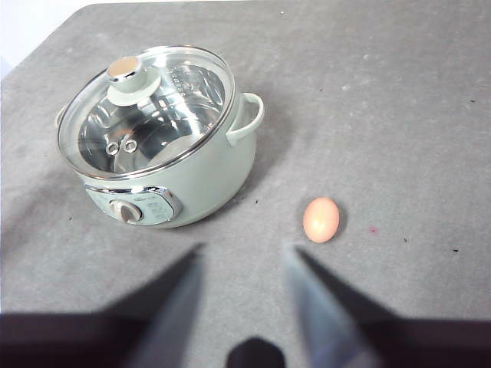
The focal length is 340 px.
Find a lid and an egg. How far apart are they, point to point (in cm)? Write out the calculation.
Lid: at (159, 101), depth ≈ 51.5 cm
Egg: at (321, 215), depth ≈ 41.3 cm
Difference in the image plane ≈ 27.2 cm
Depth difference = 51.5 − 41.3 = 10.2 cm
Straight-line distance = √(difference in the image plane² + depth difference²) = √(27.2² + 10.2²) = 29.0 cm
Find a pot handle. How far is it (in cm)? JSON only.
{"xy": [234, 136], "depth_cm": 40.9}
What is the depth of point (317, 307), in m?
0.094
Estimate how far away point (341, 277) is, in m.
0.402
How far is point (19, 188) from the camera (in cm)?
61.3
